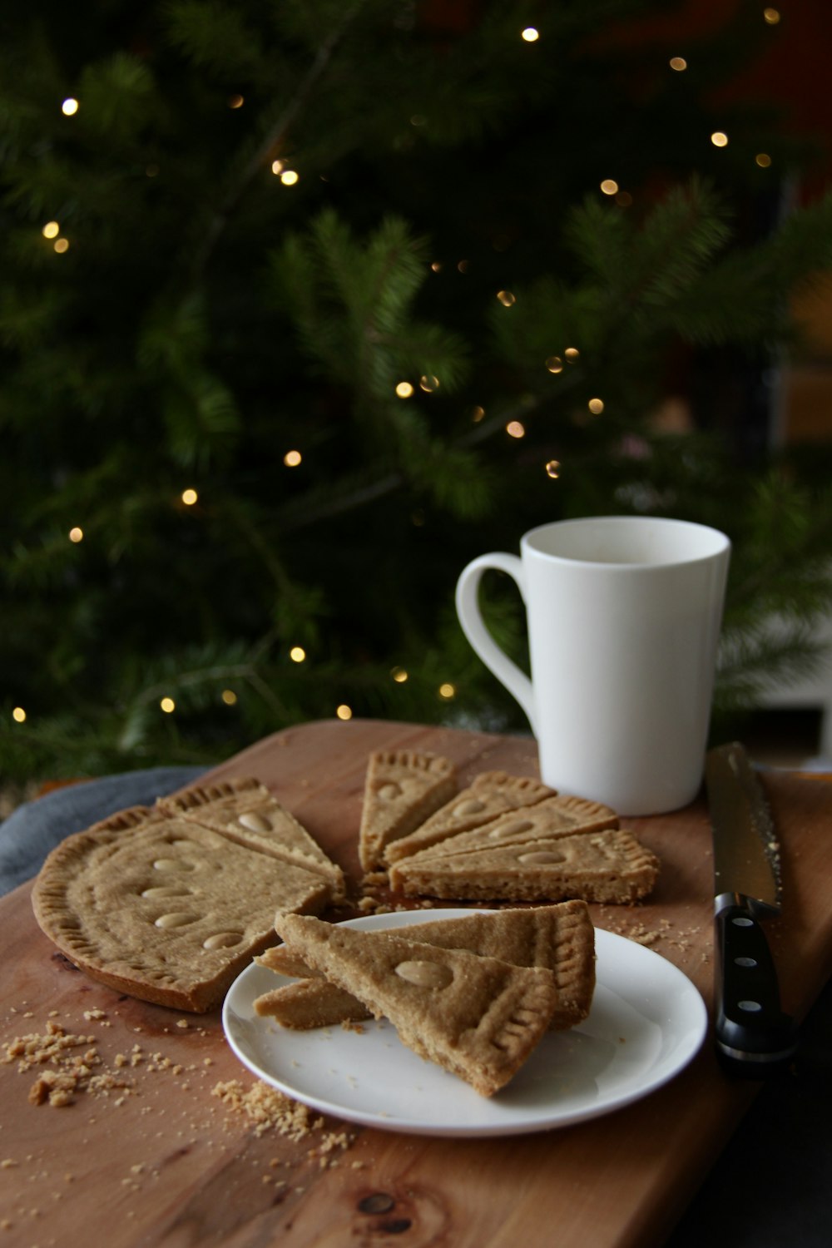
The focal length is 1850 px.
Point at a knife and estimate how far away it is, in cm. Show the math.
Position in the image: (742, 918)
Opposite edges: (732, 741), (755, 1076)
Size in pixels = √((755 − 732)² + (1076 − 741)²) = 336 px
Physical size ≈ 12.6 cm
Depth = focal length × physical size / size in pixels = 1850 × 12.6 / 336 = 69.4 cm
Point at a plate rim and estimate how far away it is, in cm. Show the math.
Position in the image: (507, 1125)
Opposite edges: (230, 1046), (705, 1031)
Size in pixels = √((705 − 230)² + (1046 − 1031)²) = 475 px
Physical size ≈ 15.1 cm
Depth = focal length × physical size / size in pixels = 1850 × 15.1 / 475 = 58.8 cm
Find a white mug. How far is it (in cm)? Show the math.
Position in the image: (614, 653)
Opposite edges: (594, 518), (636, 813)
Size in pixels = √((636 − 594)² + (813 − 518)²) = 298 px
Physical size ≈ 12.9 cm
Depth = focal length × physical size / size in pixels = 1850 × 12.9 / 298 = 80.1 cm
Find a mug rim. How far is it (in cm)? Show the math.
Position in the image: (625, 523)
Opposite edges: (520, 541), (730, 541)
Size in pixels = 730 − 520 = 210 px
Physical size ≈ 9.3 cm
Depth = focal length × physical size / size in pixels = 1850 × 9.3 / 210 = 81.9 cm
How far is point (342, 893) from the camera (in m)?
0.725
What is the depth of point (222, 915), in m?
0.691
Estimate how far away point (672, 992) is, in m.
0.642
